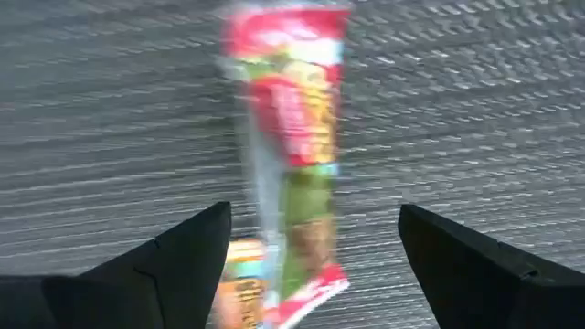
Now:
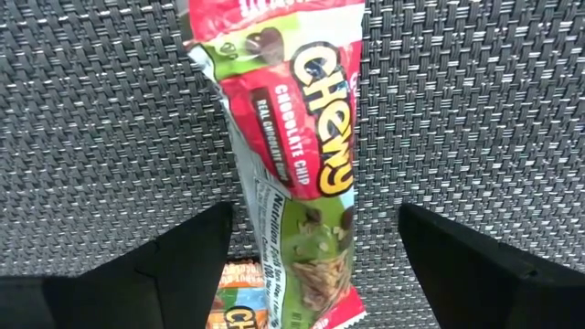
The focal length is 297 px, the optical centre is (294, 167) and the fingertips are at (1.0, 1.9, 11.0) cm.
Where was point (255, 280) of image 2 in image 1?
[262, 254]
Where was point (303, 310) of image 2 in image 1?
[300, 269]
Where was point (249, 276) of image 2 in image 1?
[257, 251]
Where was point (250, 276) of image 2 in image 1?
[258, 251]
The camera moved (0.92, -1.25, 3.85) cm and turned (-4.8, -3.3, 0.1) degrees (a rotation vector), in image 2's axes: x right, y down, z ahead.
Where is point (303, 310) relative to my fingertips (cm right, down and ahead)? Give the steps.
Same point in image 1: (300, 269)
Lens distortion: small
Without the rotation = (300, 269) rotated by (4.8, 3.3, -0.1) degrees = (317, 242)
Disparity in y = 242 - 310 = -68 px
Pixels from centre = 242 - 167 = 75 px
Depth = (focal length · move down - pixels from centre · move ahead) / disparity = (297 · (-1.25) - 75 · 3.85) / (-68) = (-371.25 - 288.75) / (-68) = -660 / (-68) = 9.7 cm
Right of the camera = (x - centre x) · depth / focal length = (303 - 294) · 9.7 / 297 = 0.3 cm
Down from the camera = (y - centre y) · depth / focal length = (310 - 167) · 9.7 / 297 = 4.7 cm
From the fingertips = (right, down, depth) - fingertips = (0.3, 4.7, 9.7) - (1.0, 1.9, 11.0) = (-0.7, 2.8, -1.3) cm
Would closing now pinch that exact spot? no
